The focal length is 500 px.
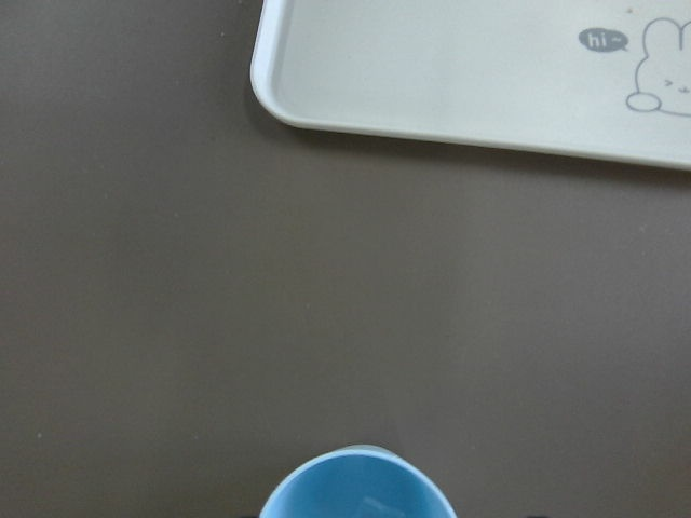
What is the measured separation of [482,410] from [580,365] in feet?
0.186

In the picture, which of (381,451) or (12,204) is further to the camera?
(12,204)

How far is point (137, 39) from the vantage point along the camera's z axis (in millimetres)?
315

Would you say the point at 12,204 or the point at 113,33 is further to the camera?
the point at 113,33

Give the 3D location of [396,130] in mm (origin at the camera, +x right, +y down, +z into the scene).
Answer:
(28, -72, 283)

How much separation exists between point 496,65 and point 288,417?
0.234 metres

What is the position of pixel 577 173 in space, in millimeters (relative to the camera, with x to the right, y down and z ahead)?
(130, -48, 281)

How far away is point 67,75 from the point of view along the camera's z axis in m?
0.312

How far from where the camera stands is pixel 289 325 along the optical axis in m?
0.273

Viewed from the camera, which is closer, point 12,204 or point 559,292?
point 559,292

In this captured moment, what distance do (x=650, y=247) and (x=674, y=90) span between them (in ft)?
0.314

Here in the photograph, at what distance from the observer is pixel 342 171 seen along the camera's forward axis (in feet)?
0.950

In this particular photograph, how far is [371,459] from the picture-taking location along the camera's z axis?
0.635ft

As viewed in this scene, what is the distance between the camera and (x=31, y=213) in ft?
0.967

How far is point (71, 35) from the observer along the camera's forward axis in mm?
318

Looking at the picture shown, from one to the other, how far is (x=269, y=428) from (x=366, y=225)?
0.122 metres

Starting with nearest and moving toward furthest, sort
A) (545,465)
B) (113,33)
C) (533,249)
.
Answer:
(545,465), (533,249), (113,33)

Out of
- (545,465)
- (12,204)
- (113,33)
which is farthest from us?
(113,33)

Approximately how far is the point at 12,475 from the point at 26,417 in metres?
0.030

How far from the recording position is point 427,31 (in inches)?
11.93

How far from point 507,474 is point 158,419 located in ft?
0.603

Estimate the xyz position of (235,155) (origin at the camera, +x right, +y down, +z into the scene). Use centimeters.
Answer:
(-6.6, -6.0, 29.5)

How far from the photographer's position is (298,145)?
0.966 ft
